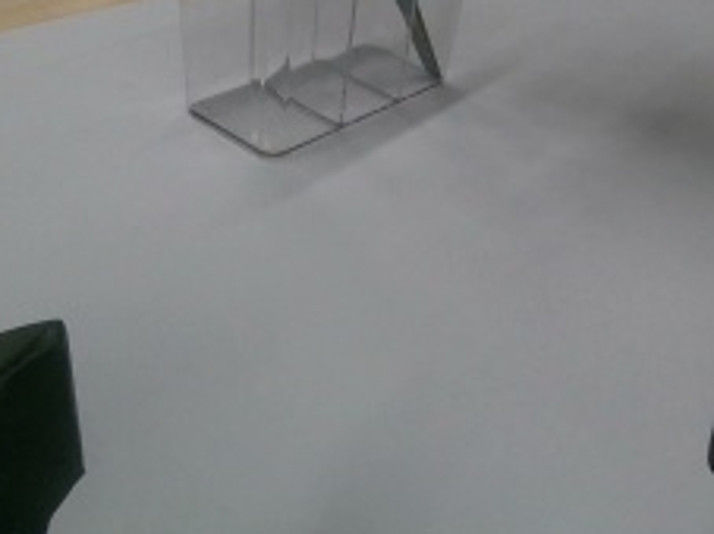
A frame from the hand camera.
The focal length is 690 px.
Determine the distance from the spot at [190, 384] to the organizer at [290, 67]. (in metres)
0.134 m
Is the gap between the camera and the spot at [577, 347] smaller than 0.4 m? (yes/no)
yes
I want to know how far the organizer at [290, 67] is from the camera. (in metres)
0.265 m
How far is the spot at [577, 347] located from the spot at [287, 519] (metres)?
0.112 m
